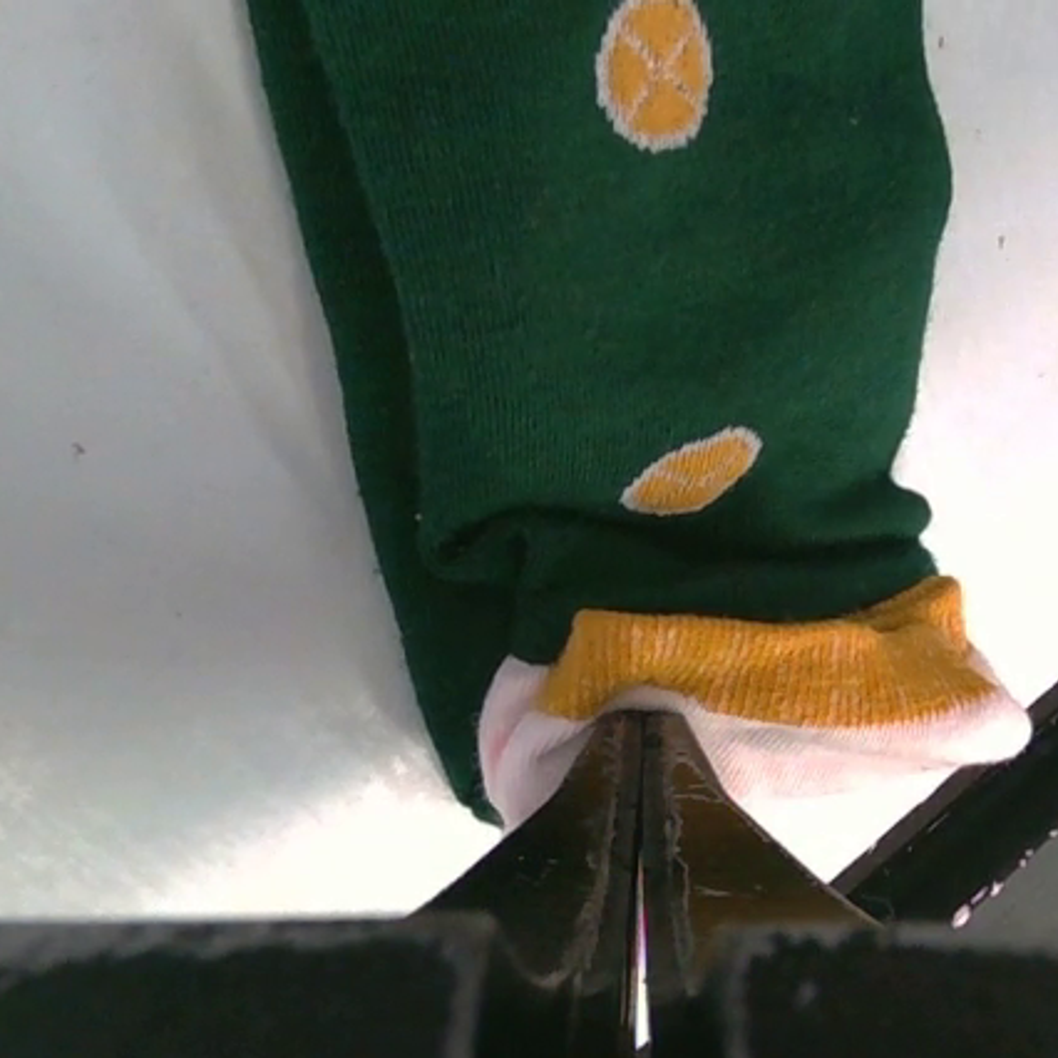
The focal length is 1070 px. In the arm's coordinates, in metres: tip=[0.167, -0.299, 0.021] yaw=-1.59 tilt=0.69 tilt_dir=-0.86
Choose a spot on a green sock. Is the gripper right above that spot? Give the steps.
Green sock: pixel (622, 185)
Going straight down, the gripper lands at: (592, 684)
Offset right in the image ≈ -0.002 m
Offset up in the image ≈ 0.071 m
Image right, in the arm's axes = (cos(yaw), sin(yaw)) = (cos(-1.59), sin(-1.59)) = (-0.019, -1.000)
Image up, in the arm's axes = (-sin(yaw), cos(yaw)) = (1.000, -0.019)
Move = offset right * image right + offset up * image up = -0.002 * (-0.019, -1.000) + 0.071 * (1.000, -0.019) = (0.071, 0.001) m
Goal = tip + move = (0.167, -0.299) + (0.071, 0.001) = (0.238, -0.298) m
Distance to move = sqrt(0.071^2 + 0.001^2) = 0.071 m
Lined up (within 0.02 m)? 0.071 >= 0.02, so no
